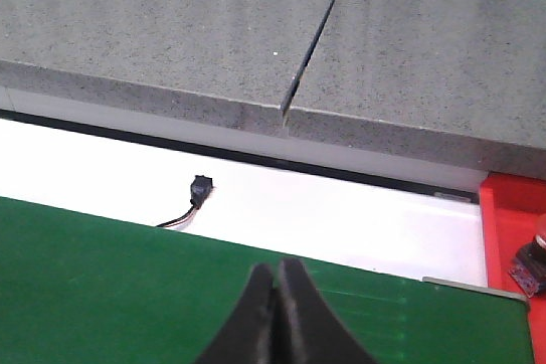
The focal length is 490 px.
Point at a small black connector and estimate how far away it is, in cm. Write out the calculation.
Position in the image: (202, 184)
Edge pixels: (192, 203), (207, 177)
Apparent span = sqrt((207 - 192)^2 + (203 - 177)^2) = 30 px
Physical span ≈ 3.5 cm
Distance from the camera = focal length * physical span / apparent span = 490 * 3.5 / 30 = 57.2 cm
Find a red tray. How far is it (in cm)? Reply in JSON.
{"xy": [513, 201], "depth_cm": 52.8}
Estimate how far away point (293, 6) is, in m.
0.70
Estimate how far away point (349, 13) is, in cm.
68.8
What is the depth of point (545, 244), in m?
0.42
